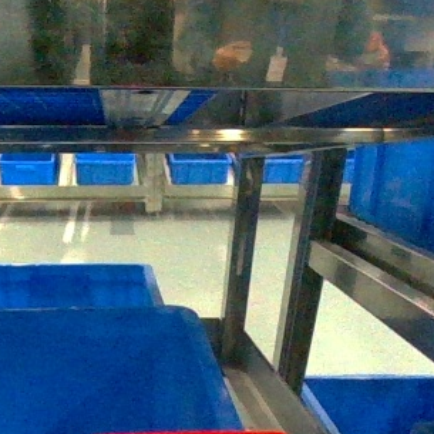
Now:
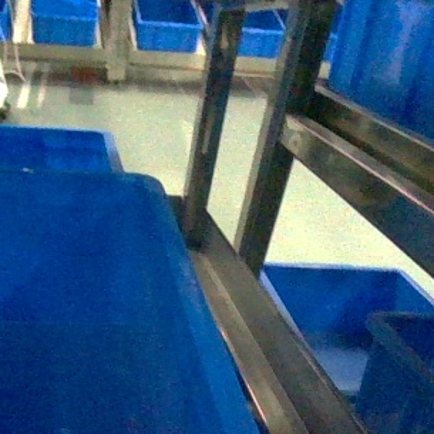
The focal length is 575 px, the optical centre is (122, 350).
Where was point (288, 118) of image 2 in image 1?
[313, 244]
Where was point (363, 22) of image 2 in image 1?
[374, 157]
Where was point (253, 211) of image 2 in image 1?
[289, 328]
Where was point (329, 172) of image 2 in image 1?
[357, 292]
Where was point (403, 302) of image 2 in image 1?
out of view
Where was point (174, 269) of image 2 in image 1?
[211, 393]
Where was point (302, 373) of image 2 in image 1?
out of view
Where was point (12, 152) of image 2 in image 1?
[60, 287]
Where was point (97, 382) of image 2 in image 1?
out of view
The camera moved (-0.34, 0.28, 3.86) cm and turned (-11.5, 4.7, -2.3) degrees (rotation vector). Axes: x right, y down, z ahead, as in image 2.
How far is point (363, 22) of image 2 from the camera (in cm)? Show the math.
In image 1: (374, 157)
Lens distortion: too large to triangulate
Depth ≈ 79.9 cm
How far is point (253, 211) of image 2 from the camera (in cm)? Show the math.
In image 1: (289, 328)
Lens distortion: small
Without the rotation = (289, 328) rotated by (11.5, -4.7, 2.3) degrees = (246, 218)
Shift in x = 246 − 253 = -7 px, too small to triangulate
Depth ≈ 94.7 cm
